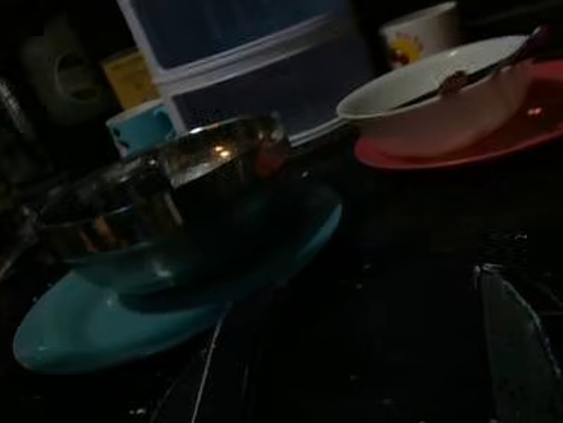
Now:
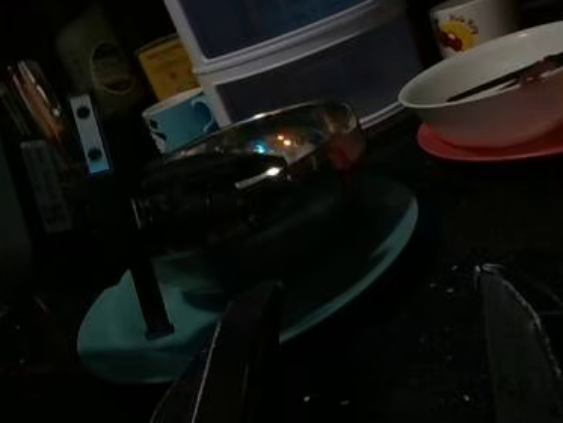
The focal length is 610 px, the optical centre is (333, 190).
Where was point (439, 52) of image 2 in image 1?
[389, 67]
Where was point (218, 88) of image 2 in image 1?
[174, 98]
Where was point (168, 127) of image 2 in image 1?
[130, 136]
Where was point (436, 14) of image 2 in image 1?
[385, 31]
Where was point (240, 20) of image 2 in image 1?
[196, 33]
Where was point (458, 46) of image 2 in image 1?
[405, 61]
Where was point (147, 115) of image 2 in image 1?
[110, 124]
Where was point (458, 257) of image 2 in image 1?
[375, 255]
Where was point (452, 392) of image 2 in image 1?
[345, 370]
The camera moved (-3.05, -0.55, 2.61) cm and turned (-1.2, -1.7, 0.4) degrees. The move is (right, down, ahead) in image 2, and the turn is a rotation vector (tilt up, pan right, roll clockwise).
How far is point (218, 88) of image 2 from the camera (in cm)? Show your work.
Same point in image 1: (174, 98)
Lens distortion: small
With the camera's turn undone = (174, 98) rotated by (1.2, 1.7, -0.4) degrees = (192, 87)
Disparity in x = 192 - 218 = -26 px
Pixels from centre = 192 - 333 = -141 px
Depth = (focal length · move right - pixels from centre · move ahead) / disparity = (610 · (-3.05) - (-141) · 2.61) / (-26) = (-1860.5 - (-368.01)) / (-26) = -1492.49 / (-26) = 57.4 cm
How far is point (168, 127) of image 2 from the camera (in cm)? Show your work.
Same point in image 1: (130, 136)
Lens distortion: small
With the camera's turn undone = (130, 136) rotated by (1.2, 1.7, -0.4) degrees = (149, 125)
Disparity in x = 149 - 168 = -19 px
Pixels from centre = 149 - 333 = -184 px
Depth = (focal length · move right - pixels from centre · move ahead) / disparity = (610 · (-3.05) - (-184) · 2.61) / (-19) = (-1860.5 - (-480.24)) / (-19) = -1380.26 / (-19) = 72.6 cm
